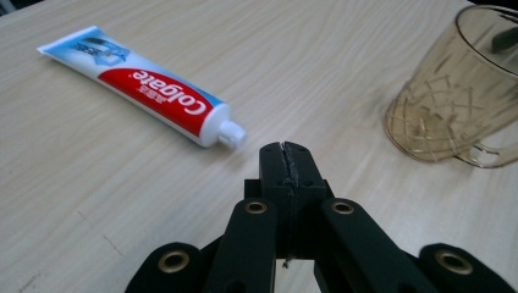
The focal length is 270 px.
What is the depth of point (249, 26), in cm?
30.5
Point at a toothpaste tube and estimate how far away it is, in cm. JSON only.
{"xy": [191, 111], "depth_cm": 19.3}
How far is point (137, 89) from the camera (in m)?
0.206
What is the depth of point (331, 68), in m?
0.281
